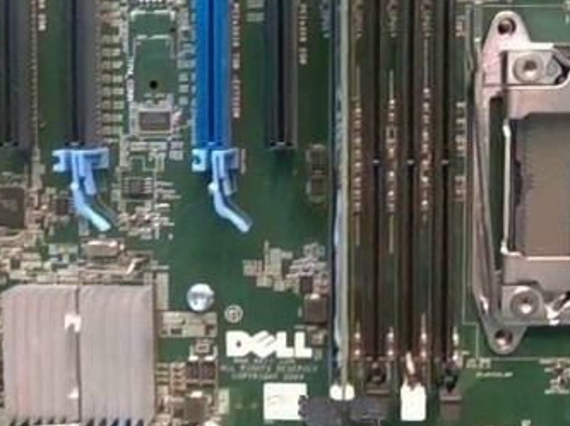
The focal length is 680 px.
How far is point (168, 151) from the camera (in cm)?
21.1
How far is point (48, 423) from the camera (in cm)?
20.7
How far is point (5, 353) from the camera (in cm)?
20.3
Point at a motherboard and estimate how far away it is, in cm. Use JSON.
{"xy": [401, 72], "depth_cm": 20.6}
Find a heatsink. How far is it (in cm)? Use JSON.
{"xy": [77, 341], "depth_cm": 20.6}
